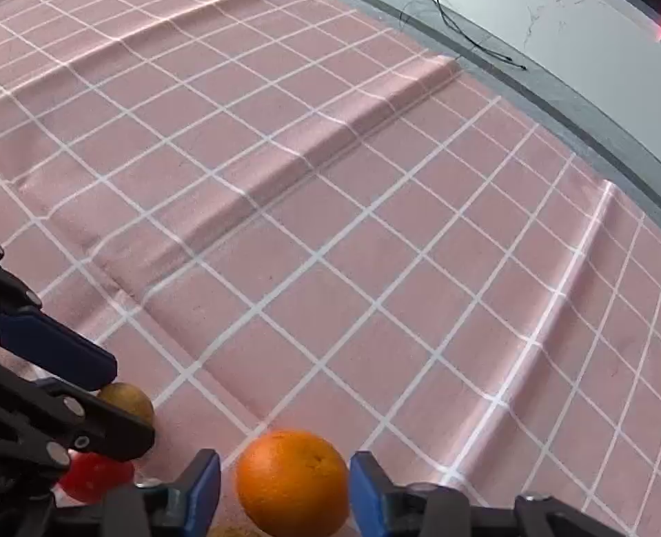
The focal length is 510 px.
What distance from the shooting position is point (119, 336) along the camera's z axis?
0.697 feet

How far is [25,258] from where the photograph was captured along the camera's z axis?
8.69 inches

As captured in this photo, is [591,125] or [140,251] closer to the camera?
[140,251]

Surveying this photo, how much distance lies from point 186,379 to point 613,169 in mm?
1297

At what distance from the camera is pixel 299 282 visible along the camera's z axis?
251mm

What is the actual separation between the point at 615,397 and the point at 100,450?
0.268 meters

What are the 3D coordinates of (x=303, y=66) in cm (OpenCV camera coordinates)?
(-1.7, -14.9, 35.9)

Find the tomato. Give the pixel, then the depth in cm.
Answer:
(94, 475), 15.8 cm

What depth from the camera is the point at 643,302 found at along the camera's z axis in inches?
12.38

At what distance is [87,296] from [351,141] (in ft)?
0.601

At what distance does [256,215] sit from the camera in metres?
0.268

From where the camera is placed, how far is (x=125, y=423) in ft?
0.504

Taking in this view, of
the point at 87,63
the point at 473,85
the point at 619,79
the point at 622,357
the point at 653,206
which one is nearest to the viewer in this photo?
the point at 622,357

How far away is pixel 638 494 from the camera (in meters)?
0.230

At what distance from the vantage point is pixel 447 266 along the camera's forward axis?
0.921 ft

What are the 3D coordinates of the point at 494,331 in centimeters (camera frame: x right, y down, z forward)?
(8.7, 3.2, 26.4)

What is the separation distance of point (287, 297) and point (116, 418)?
111 mm

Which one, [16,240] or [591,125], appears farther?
[591,125]
